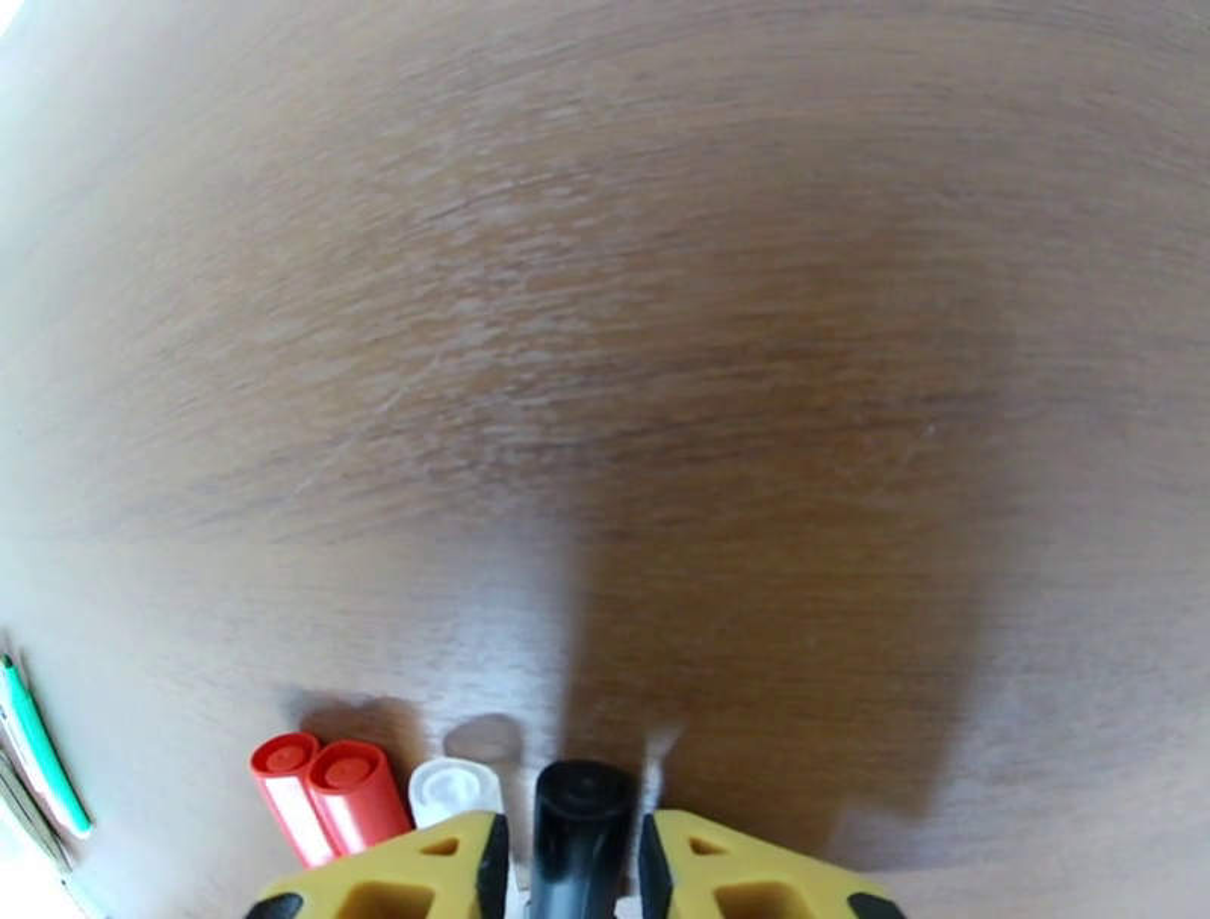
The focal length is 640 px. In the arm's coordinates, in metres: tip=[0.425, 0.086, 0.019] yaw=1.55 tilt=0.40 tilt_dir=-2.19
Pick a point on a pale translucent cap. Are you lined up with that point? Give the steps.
Pale translucent cap: at (446, 786)
Going straight down, the gripper lands at: (605, 820)
Offset right in the image ≈ -0.028 m
Offset up in the image ≈ -0.001 m
Image right, in the arm's axes = (cos(yaw), sin(yaw)) = (cos(1.55), sin(1.55)) = (0.021, 1.000)
Image up, in the arm's axes = (-sin(yaw), cos(yaw)) = (-1.000, 0.021)
Move = offset right × image right + offset up × image up = -0.028 × (0.021, 1.000) + (-0.001) × (-1.000, 0.021) = (0.000, -0.028) m
New position = tip + move = (0.425, 0.086) + (0.000, -0.028) = (0.425, 0.058) m
Length of the move = √(0.000² + (-0.028)²) = 0.028 m
Lined up (within 0.02 m)? 0.028 ≥ 0.02, so no
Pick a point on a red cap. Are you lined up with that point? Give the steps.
Red cap: at (350, 783)
Going straight down, the gripper lands at: (605, 820)
Offset right in the image ≈ -0.047 m
Offset up in the image ≈ -0.004 m
Image right, in the arm's axes = (cos(yaw), sin(yaw)) = (cos(1.55), sin(1.55)) = (0.021, 1.000)
Image up, in the arm's axes = (-sin(yaw), cos(yaw)) = (-1.000, 0.021)
Move = offset right × image right + offset up × image up = -0.047 × (0.021, 1.000) + (-0.004) × (-1.000, 0.021) = (0.003, -0.047) m
New position = tip + move = (0.425, 0.086) + (0.003, -0.047) = (0.428, 0.039) m
Length of the move = √(0.003² + (-0.047)²) = 0.047 m
Lined up (within 0.02 m)? 0.047 ≥ 0.02, so no
